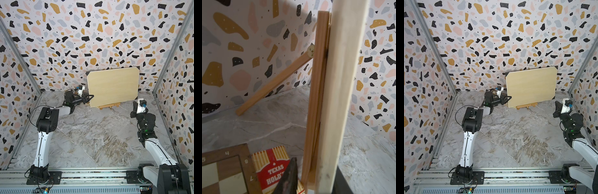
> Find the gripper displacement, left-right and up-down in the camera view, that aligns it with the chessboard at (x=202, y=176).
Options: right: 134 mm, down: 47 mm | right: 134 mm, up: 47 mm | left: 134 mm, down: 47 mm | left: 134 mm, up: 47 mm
left: 134 mm, down: 47 mm
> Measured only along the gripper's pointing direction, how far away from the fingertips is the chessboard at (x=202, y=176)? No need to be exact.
16 mm
